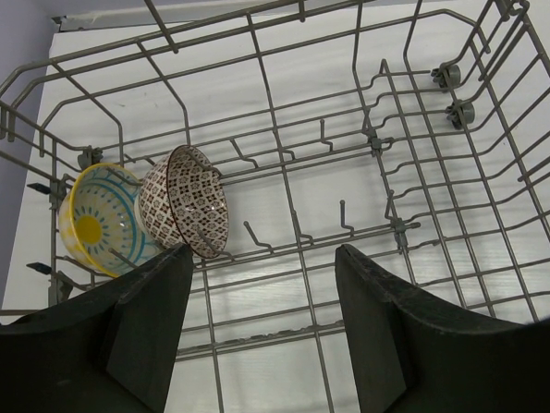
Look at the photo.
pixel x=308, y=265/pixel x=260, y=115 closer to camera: pixel x=308, y=265
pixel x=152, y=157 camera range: 17.6 inches
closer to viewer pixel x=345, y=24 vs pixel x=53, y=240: pixel x=53, y=240
